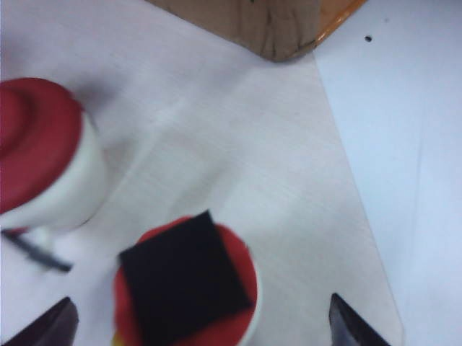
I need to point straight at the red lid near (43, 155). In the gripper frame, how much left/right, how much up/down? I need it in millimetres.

65 to the left, then 22 up

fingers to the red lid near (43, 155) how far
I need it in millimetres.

82

